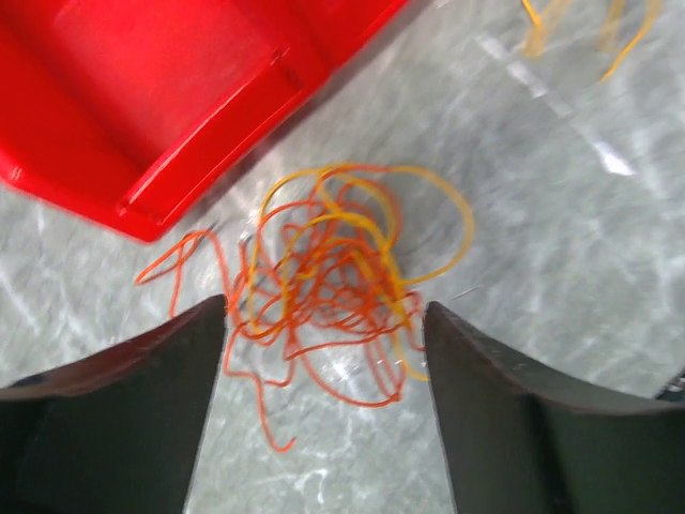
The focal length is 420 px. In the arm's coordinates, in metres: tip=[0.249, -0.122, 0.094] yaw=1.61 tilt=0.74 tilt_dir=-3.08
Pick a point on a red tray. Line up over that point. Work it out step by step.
Red tray: at (132, 99)
Going straight down, the gripper lands at: (334, 269)
Gap right in the image ~ -0.106 m
Gap up in the image ~ 0.090 m
Image right, in the arm's axes = (cos(yaw), sin(yaw)) = (cos(1.61), sin(1.61)) = (-0.039, 0.999)
Image up, in the arm's axes = (-sin(yaw), cos(yaw)) = (-0.999, -0.039)
Move = gap right * image right + gap up * image up = -0.106 * (-0.039, 0.999) + 0.090 * (-0.999, -0.039) = (-0.086, -0.109) m
Target = tip + move = (0.249, -0.122) + (-0.086, -0.109) = (0.163, -0.231) m
Distance to move = sqrt((-0.086)**2 + (-0.109)**2) = 0.139 m
Lined up before moving (within 0.02 m)? 0.139 >= 0.02, so no
